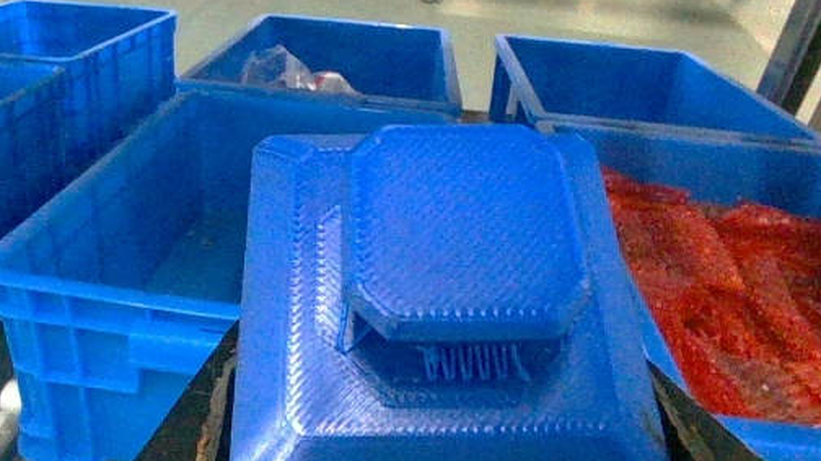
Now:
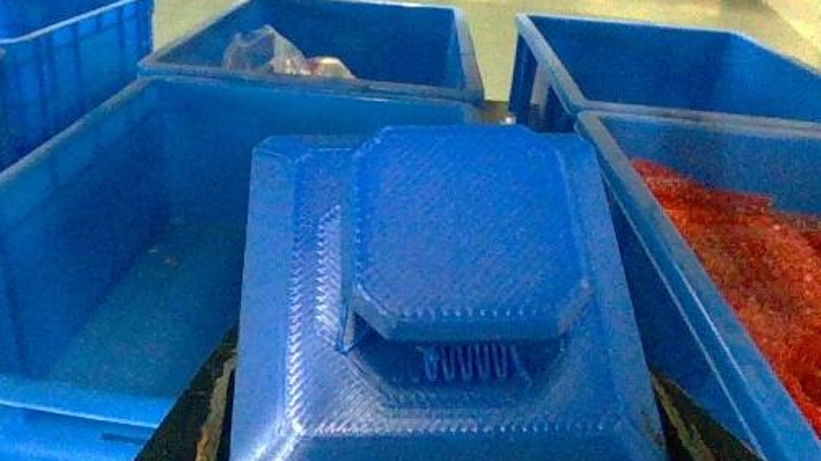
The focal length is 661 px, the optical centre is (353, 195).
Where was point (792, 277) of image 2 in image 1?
[694, 250]
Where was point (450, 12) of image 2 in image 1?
[437, 33]
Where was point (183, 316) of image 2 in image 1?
[219, 283]
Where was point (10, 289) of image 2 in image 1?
[100, 252]
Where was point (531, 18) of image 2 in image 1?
[508, 39]
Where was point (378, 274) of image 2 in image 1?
moved
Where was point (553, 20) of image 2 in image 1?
[525, 41]
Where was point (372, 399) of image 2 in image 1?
moved
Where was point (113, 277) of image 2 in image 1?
[161, 253]
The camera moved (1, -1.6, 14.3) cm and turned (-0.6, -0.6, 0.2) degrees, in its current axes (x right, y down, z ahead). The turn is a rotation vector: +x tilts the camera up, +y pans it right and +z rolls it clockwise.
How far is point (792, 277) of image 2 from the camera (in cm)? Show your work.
In image 1: (694, 250)
Lens distortion: small
Without the rotation = (694, 250) rotated by (0.6, 0.6, -0.2) degrees = (703, 242)
Shift in x = 703 - 792 = -89 px
Pixels from centre = 703 - 353 = 350 px
Depth = (focal length * move right - pixels from centre * move ahead) / shift = (661 * 1 - 350 * 14.3) / (-89) = (661 - 5005) / (-89) = -4344 / (-89) = 48.8 cm
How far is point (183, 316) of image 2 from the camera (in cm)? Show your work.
In image 1: (219, 283)
Lens distortion: small
Without the rotation = (219, 283) rotated by (0.6, 0.6, -0.2) degrees = (227, 276)
Shift in x = 227 - 183 = 44 px
Pixels from centre = 227 - 353 = -126 px
Depth = (focal length * move right - pixels from centre * move ahead) / shift = (661 * 1 - (-126) * 14.3) / 44 = (661 - (-1801.8)) / 44 = 2462.8 / 44 = 56.0 cm
